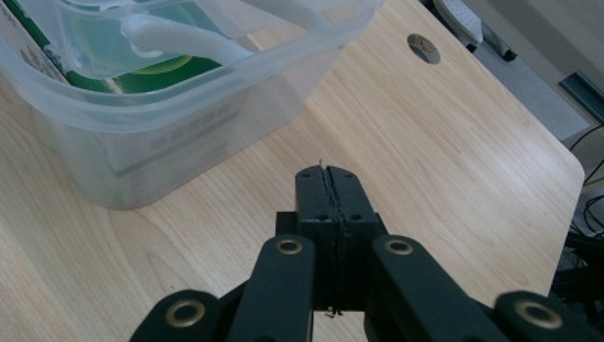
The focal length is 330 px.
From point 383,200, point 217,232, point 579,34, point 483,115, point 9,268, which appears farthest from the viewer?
point 579,34

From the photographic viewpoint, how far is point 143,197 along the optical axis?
0.180 m

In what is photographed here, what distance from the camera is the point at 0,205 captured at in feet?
0.527

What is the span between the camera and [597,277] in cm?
105.8

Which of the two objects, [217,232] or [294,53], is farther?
[217,232]

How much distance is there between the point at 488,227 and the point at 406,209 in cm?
9.0

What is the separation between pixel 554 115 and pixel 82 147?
7.264 ft

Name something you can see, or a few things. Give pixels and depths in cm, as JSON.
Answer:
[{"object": "green-printed package", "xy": [136, 73], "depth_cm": 13.3}]

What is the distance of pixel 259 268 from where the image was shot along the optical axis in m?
0.065

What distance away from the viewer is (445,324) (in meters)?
0.051

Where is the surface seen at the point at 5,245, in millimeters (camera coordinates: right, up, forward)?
(-143, -36, 154)

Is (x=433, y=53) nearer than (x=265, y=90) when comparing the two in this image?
No

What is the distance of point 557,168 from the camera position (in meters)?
0.397

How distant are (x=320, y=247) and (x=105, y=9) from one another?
134mm

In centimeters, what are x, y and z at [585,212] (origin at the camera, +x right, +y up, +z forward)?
(123.7, -18.2, 145.5)

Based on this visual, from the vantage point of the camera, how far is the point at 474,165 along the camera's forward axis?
337 millimetres

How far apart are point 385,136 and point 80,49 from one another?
0.795 ft

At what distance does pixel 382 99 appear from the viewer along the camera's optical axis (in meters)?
0.329
